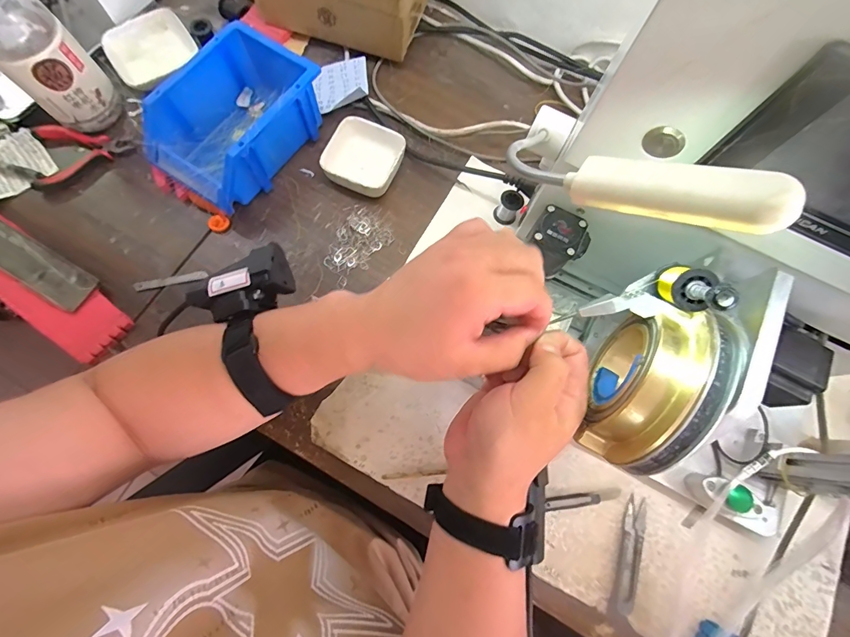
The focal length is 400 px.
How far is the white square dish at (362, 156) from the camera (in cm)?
46.9
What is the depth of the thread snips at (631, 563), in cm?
38.3
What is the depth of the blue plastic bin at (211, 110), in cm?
45.7
